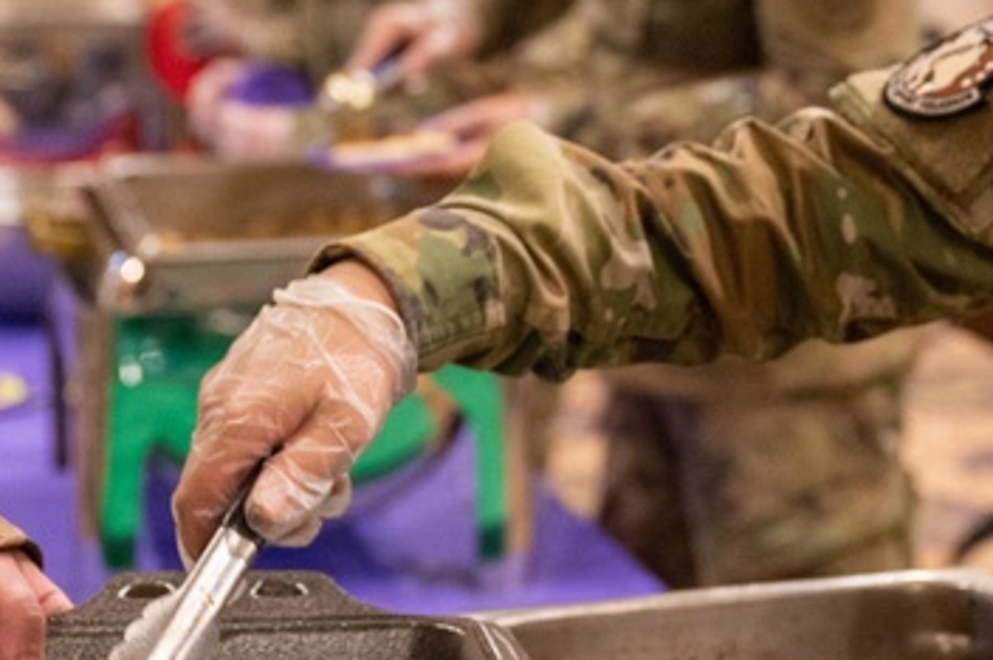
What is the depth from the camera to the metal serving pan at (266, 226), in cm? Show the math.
Opposite edges: (84, 188), (449, 188)
Real span across the view ≈ 35.3 cm
Span in the image = 449 - 84 = 365 px
Focal length ≈ 2640 px
Depth = focal length × real span / span in the image = 2640 × 35.3 / 365 = 255.3 cm
